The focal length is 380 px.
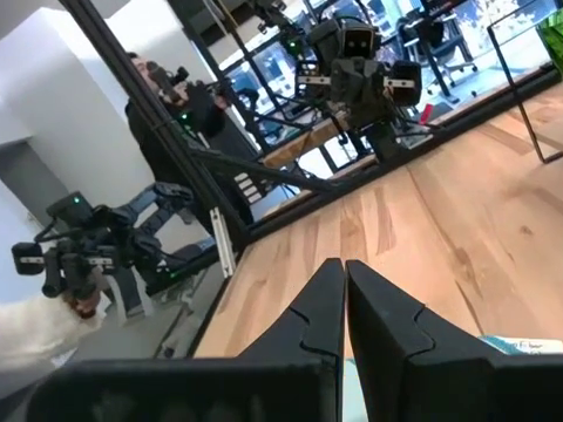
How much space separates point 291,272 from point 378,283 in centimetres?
53.4

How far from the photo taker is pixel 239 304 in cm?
62.0

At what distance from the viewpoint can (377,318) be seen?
2.94 inches

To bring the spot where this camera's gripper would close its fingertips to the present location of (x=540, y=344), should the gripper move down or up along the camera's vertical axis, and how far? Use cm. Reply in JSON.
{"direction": "down", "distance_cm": 8.0}

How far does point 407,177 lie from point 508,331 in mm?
407

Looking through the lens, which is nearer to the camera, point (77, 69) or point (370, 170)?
point (370, 170)

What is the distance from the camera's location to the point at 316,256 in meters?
0.611

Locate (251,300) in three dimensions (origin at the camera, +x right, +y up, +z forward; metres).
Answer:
(-0.046, -0.141, 0.608)

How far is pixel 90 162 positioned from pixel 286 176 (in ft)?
12.936

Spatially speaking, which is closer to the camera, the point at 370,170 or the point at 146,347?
the point at 370,170

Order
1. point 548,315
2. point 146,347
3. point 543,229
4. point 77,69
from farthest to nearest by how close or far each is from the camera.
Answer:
point 77,69 → point 146,347 → point 543,229 → point 548,315

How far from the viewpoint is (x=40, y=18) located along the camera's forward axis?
3702mm

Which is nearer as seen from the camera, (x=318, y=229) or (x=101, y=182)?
(x=318, y=229)

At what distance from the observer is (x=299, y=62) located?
0.579 m

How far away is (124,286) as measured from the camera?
6.923 feet

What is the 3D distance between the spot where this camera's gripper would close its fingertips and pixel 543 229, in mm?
352

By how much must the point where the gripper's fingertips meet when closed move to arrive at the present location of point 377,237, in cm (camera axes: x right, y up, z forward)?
(12.0, -2.0, 44.2)

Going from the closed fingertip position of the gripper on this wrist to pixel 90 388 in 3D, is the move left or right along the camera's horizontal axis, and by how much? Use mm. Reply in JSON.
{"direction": "left", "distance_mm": 38}

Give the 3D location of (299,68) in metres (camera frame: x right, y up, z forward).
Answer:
(0.029, 0.217, 0.582)

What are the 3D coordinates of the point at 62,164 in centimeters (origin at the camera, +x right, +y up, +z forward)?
(-229.4, 48.9, 423.0)

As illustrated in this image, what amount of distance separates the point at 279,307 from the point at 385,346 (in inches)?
19.02

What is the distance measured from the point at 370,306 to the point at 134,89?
771mm

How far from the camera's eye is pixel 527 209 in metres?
0.399

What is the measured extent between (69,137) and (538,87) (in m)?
4.364

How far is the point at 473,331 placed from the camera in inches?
12.28

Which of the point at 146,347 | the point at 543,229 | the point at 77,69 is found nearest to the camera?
the point at 543,229

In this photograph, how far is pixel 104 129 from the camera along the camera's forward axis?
13.114ft
